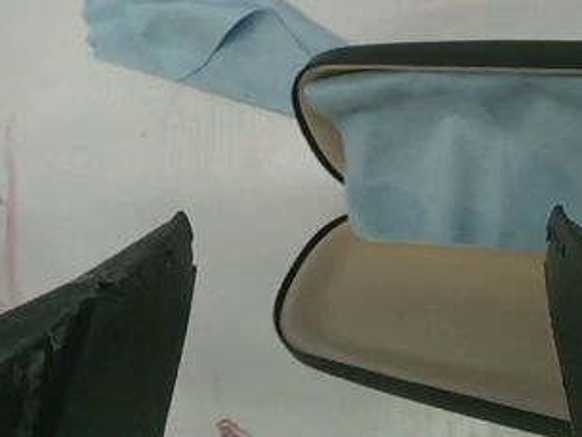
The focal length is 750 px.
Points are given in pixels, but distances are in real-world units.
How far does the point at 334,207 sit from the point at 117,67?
0.131m

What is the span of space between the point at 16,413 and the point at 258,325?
0.710ft

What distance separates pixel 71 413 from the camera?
9.8cm

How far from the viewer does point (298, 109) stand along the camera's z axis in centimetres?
22.7

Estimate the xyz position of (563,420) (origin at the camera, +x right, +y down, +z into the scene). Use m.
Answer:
(0.066, 0.049, 0.178)

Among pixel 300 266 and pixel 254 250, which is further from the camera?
pixel 254 250

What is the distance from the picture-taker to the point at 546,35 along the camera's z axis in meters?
0.222

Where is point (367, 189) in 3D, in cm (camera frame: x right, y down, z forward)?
(2.5, -0.9, 24.3)

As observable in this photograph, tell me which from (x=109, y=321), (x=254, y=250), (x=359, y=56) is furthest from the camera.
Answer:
(x=254, y=250)

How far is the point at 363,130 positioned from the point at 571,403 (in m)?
0.125

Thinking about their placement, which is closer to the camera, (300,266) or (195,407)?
(300,266)

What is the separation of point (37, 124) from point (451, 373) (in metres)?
0.258

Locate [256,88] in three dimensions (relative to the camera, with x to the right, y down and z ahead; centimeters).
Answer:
(-1.3, -5.0, 29.0)

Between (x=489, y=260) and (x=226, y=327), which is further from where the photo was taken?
(x=226, y=327)

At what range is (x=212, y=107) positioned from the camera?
0.309m

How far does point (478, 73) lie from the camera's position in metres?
0.190

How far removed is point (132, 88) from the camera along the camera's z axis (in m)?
0.337

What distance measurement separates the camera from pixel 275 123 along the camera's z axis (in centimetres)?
29.0

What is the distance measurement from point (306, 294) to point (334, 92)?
0.066 meters

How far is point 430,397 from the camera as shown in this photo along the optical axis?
20.2cm

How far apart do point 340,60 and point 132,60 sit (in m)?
0.148

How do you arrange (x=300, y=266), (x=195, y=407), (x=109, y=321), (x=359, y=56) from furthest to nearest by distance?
(x=195, y=407), (x=300, y=266), (x=359, y=56), (x=109, y=321)

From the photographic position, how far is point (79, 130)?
1.183 feet
